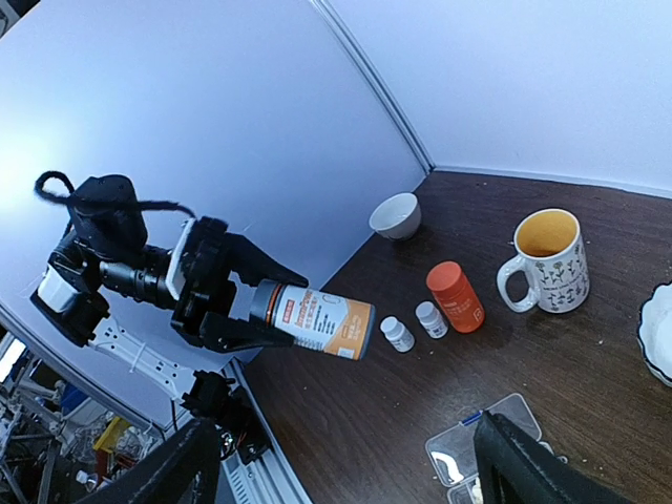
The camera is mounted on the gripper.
Input: In which lateral direction, left or right, does the orange bottle at pixel (448, 284) sit relative to the gripper?
Output: I'm going with right.
Input: In which lateral direction, left or right, does the white bottle at pixel (395, 331) sit relative to the gripper?
Output: I'm going with right.
Input: How far in front of the tool tip does the orange bottle at pixel (448, 284) sit along the gripper's axis, ignoring sideways offset, in millimeters?
Output: 332 mm more.
